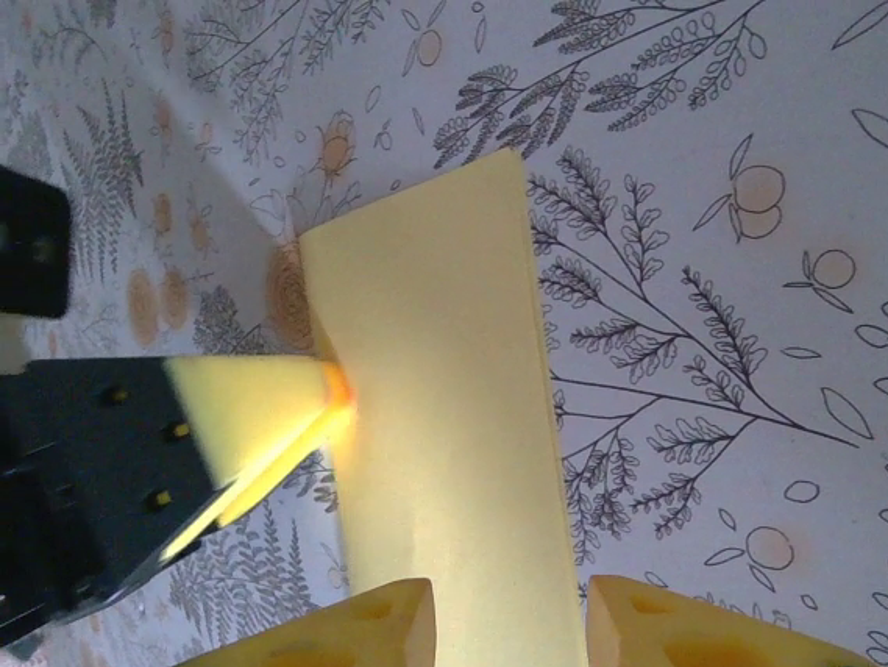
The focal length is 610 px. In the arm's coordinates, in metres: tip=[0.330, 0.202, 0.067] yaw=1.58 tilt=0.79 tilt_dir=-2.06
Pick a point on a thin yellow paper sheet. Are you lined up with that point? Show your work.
Thin yellow paper sheet: at (422, 281)
Going straight down, the gripper lands at: (671, 517)
Gap right in the picture ≈ -0.076 m
Gap up in the picture ≈ 0.055 m
Picture right, in the arm's axes = (cos(yaw), sin(yaw)) = (cos(1.58), sin(1.58)) = (-0.009, 1.000)
Picture up, in the arm's axes = (-sin(yaw), cos(yaw)) = (-1.000, -0.009)
Move = gap right × picture right + gap up × picture up = -0.076 × (-0.009, 1.000) + 0.055 × (-1.000, -0.009) = (-0.054, -0.076) m
Target = tip + move = (0.330, 0.202) + (-0.054, -0.076) = (0.276, 0.126) m
Length of the move = √((-0.054)² + (-0.076)²) = 0.093 m
Lined up (within 0.02 m)? 0.093 ≥ 0.02, so no
